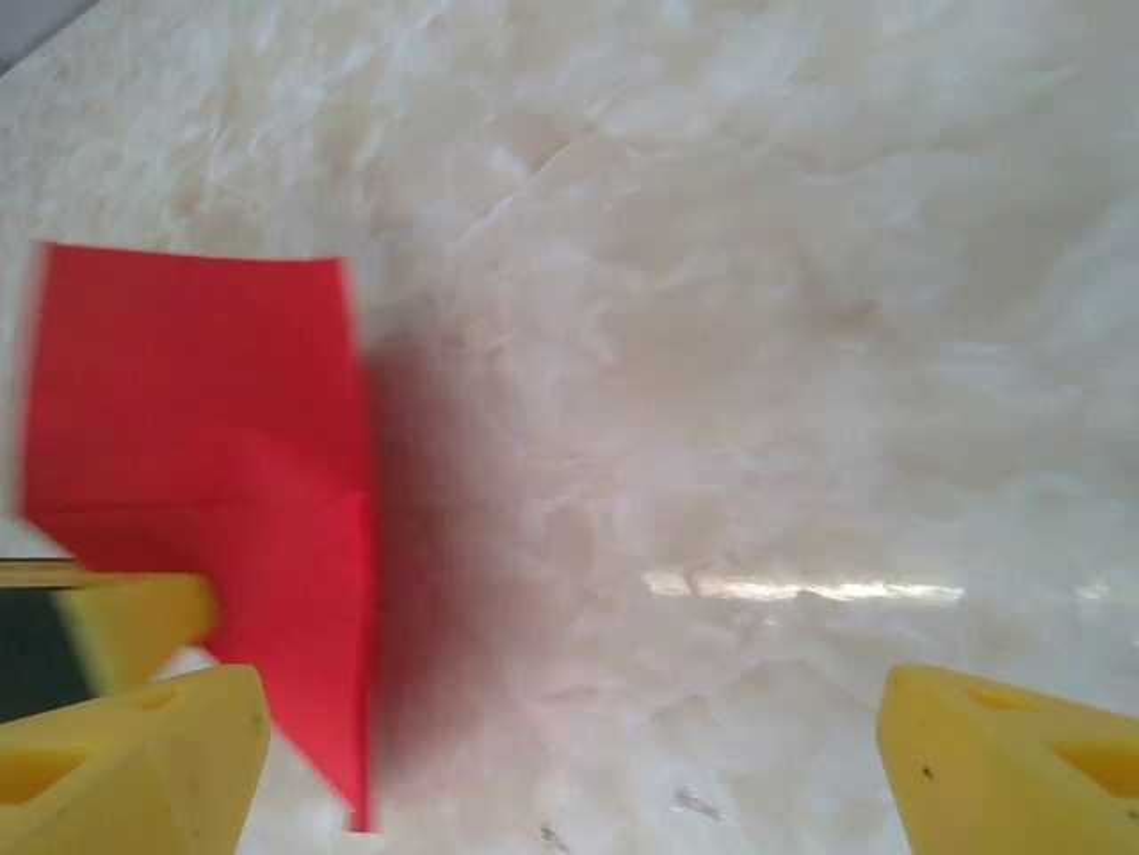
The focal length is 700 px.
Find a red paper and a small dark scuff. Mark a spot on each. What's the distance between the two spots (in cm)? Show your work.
Red paper: at (196, 437), depth ~ 21.2 cm
Small dark scuff: at (686, 800), depth ~ 20.9 cm
Offset in the image plane ~ 18.4 cm
Depth offset = 21.2 - 20.9 = 0.3 cm
Total distance = sqrt(offset in the image plane**2 + depth offset**2) = sqrt(18.4**2 + 0.3**2) = 18.4 cm
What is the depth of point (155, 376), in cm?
21.1
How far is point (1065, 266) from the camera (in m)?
0.183
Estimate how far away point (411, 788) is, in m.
0.258
